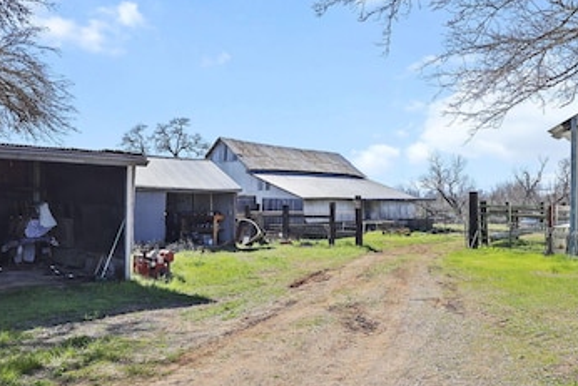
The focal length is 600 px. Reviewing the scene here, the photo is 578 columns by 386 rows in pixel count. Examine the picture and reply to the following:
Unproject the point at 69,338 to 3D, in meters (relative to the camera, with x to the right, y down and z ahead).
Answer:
(-2.50, 1.67, 7.39)

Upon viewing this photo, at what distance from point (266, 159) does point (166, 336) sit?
27.0 meters

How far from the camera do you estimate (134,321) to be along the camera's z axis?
8.41 meters

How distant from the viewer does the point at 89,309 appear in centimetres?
915

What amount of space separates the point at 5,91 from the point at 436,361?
1148 centimetres

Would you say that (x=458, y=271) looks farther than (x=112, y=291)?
Yes

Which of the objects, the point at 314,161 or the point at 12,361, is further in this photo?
the point at 314,161

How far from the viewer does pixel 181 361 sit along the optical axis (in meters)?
6.42

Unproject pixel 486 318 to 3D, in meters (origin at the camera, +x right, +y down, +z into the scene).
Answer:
(2.70, 1.70, 8.04)

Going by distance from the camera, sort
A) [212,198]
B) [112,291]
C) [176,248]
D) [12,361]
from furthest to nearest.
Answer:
[212,198], [176,248], [112,291], [12,361]

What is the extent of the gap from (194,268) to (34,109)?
5.18m

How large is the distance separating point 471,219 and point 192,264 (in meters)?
8.98

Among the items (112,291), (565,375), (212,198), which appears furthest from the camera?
(212,198)

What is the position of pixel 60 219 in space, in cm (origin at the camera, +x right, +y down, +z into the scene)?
(-509, 58, 1437)

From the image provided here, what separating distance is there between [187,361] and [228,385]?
0.99m

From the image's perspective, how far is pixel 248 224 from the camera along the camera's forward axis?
21997 mm

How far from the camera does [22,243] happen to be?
45.4 feet

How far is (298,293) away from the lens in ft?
34.9

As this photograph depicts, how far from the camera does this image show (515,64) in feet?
22.0

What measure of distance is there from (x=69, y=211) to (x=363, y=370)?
9988 millimetres

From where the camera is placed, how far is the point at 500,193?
60873mm

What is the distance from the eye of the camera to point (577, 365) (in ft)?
18.9

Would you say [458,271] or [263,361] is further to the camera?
[458,271]
